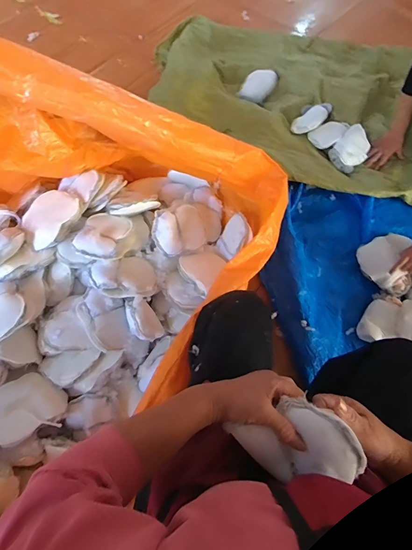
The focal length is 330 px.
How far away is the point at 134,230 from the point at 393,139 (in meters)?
1.032

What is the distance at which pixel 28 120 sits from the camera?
2.609 ft

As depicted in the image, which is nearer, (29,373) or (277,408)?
(277,408)

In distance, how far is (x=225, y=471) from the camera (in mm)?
448

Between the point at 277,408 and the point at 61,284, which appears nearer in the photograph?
the point at 277,408

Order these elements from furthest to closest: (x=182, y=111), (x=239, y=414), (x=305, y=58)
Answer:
(x=305, y=58) → (x=182, y=111) → (x=239, y=414)

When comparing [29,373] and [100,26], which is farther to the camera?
[100,26]

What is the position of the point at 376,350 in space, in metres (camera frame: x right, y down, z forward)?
(0.323, 0.144, 0.633)

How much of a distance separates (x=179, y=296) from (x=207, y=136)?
42.1 cm

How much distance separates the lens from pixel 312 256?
3.645 ft

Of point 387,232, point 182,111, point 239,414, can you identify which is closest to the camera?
point 239,414

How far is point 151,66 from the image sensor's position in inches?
58.50

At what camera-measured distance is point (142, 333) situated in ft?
2.857

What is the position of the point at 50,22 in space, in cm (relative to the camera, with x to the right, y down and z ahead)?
(-73.3, -119.1, 157.5)

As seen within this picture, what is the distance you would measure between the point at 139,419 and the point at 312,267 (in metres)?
0.829

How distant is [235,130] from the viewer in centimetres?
127.2

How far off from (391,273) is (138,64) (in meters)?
1.360

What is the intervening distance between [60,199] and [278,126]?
2.747 ft

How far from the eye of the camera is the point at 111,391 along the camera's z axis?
0.849 m

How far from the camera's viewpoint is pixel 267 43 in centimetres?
150.1

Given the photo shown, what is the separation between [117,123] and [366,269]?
0.822 m

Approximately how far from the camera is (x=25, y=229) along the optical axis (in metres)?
0.905

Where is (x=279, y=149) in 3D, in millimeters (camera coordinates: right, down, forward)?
(270, -458, 1225)
